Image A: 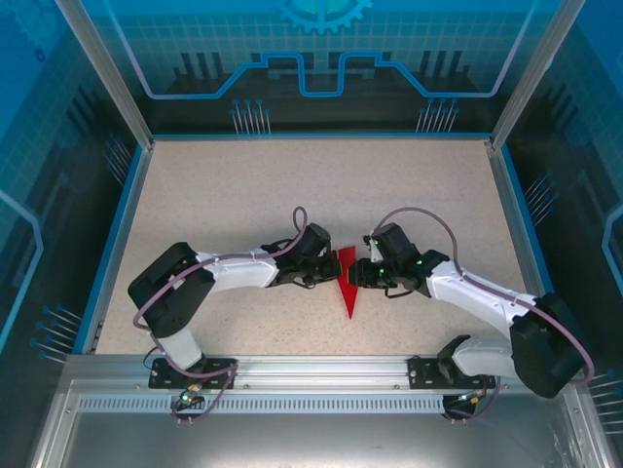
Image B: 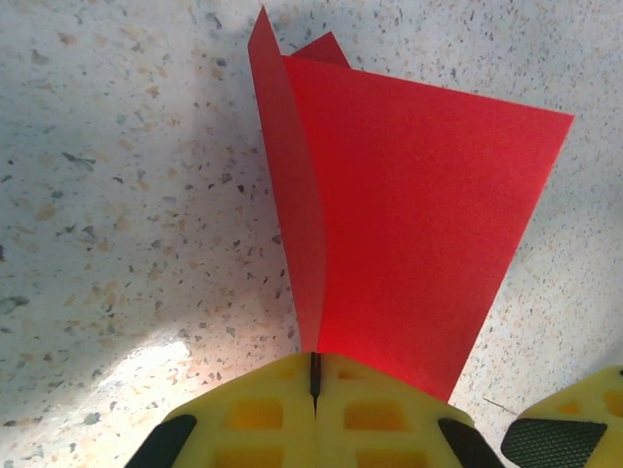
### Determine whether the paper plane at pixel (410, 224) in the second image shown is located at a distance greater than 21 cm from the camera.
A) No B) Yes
A)

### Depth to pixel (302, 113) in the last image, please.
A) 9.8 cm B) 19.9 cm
A)

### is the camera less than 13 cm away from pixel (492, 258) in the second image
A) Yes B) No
A)

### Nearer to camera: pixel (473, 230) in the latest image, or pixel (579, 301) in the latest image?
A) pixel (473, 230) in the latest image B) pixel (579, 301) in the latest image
A)

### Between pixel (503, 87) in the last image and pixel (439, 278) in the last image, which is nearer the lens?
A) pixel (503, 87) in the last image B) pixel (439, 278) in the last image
B)

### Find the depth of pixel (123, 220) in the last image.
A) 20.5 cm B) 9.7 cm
B)

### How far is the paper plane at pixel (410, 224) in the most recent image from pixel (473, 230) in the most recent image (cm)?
1.6 cm.

